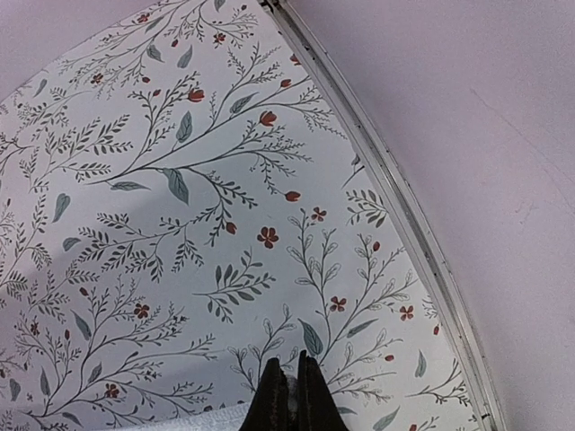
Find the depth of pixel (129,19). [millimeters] Its depth is about 283 mm.
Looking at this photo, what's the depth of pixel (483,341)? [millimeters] That's 274 mm.
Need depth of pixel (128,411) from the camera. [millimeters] Its depth is about 215 mm.
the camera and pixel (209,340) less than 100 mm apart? nope
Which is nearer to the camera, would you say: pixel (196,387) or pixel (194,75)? It looks like pixel (196,387) is nearer.
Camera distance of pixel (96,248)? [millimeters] Its depth is about 240 mm.
